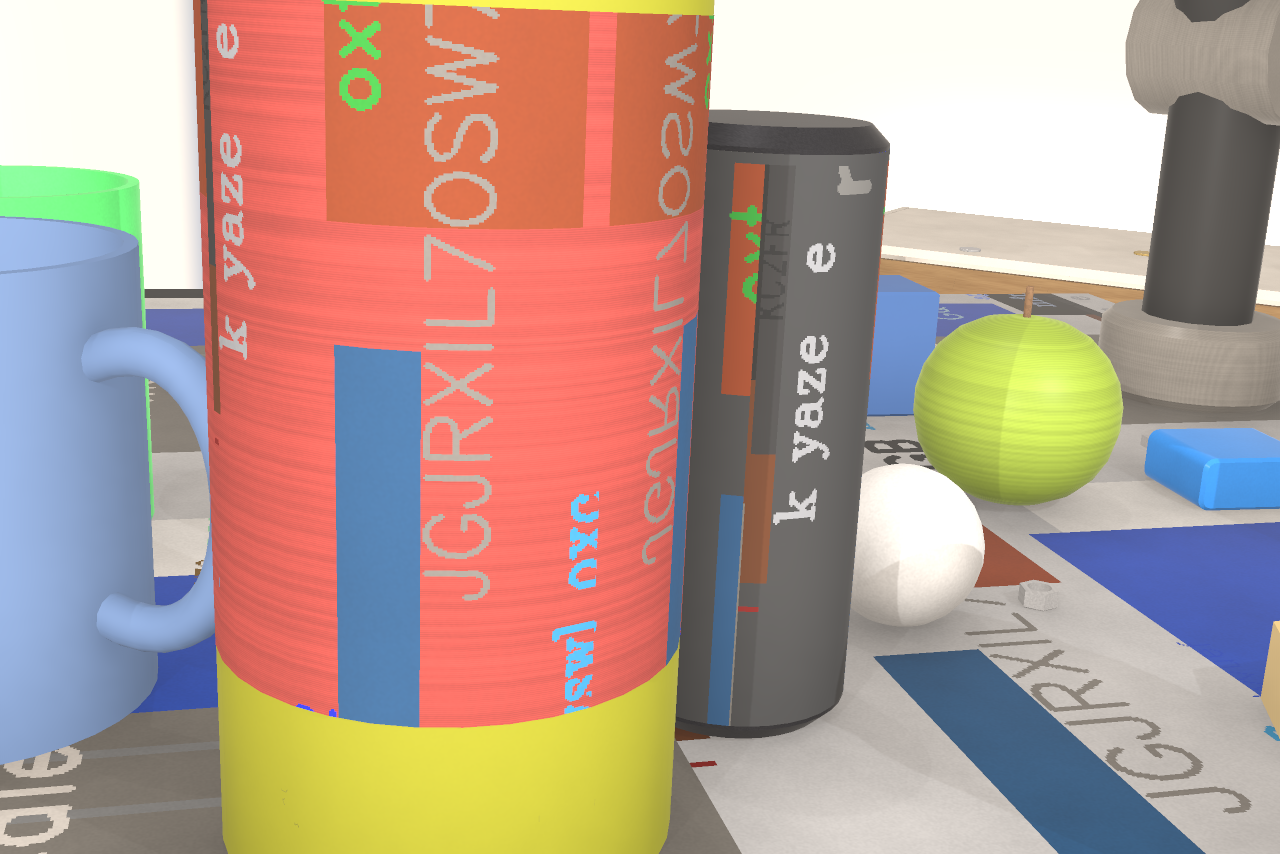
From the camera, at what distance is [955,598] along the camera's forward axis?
388 mm

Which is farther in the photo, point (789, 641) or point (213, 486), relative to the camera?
point (789, 641)

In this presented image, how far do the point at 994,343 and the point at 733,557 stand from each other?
19.5 centimetres

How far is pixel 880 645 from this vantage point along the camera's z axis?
39.1 cm

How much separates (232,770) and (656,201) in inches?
5.05

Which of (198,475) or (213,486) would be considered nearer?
(213,486)

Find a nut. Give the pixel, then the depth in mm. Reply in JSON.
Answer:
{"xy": [1038, 595], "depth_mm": 417}

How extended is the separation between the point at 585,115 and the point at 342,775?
11.6 cm

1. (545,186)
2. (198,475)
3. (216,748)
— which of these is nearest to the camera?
(545,186)

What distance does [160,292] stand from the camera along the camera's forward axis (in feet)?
15.53

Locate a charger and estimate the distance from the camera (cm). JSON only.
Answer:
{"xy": [1216, 466], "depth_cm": 50.6}

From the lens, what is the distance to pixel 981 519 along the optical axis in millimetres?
492

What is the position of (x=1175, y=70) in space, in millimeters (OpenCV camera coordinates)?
(221, -147, 627)

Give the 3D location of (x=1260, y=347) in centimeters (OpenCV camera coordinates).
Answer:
(25.8, -3.3, 63.1)

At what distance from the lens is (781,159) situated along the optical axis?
29.9 cm

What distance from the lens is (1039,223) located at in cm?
167.2

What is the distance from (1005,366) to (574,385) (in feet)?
0.88

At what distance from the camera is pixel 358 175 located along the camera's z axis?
22.7cm

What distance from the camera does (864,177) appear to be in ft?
1.01
